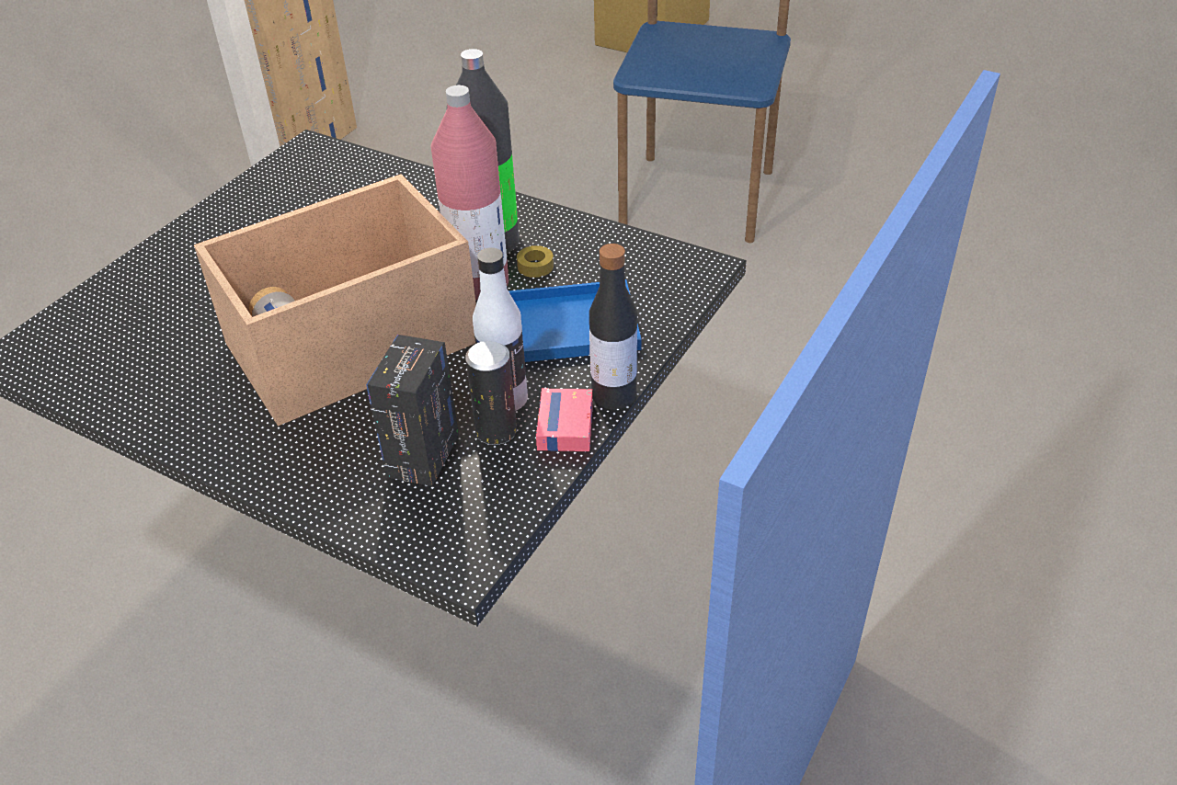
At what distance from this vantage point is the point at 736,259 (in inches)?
65.67

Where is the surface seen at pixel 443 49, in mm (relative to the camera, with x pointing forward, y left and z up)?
(4174, 551, 1306)

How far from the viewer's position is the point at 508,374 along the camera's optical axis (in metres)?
1.325

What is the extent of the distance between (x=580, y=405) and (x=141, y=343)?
65.0 cm

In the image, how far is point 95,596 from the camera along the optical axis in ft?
7.619

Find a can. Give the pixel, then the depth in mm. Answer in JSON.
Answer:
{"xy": [491, 392], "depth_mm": 1325}

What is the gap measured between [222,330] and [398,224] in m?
0.289

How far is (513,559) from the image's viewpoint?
125.7 cm

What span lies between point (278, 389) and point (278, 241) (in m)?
0.226

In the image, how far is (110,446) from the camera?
1435 mm

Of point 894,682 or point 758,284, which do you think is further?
point 758,284

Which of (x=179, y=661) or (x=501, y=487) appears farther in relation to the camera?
(x=179, y=661)

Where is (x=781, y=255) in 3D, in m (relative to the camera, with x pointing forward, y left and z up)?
(3.147, -0.552, 0.392)

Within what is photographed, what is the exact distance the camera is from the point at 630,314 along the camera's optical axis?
1.344 meters

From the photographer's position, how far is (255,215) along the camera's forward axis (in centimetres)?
179.1

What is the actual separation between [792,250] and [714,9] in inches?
64.69

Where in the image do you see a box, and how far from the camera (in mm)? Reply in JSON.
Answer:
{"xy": [565, 419], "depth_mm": 1385}

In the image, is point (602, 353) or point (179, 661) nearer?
point (602, 353)

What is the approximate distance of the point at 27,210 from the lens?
342.7 centimetres
